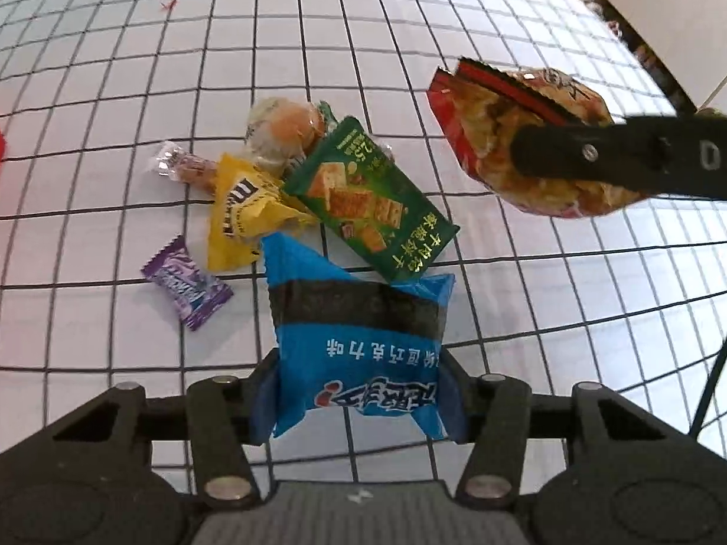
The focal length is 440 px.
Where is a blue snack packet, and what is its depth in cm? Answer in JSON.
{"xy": [361, 345], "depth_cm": 12.8}
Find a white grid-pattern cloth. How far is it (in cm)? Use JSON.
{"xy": [95, 65], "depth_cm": 27.4}
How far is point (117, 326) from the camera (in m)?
0.20
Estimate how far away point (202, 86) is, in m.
0.28
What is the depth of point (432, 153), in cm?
28.2
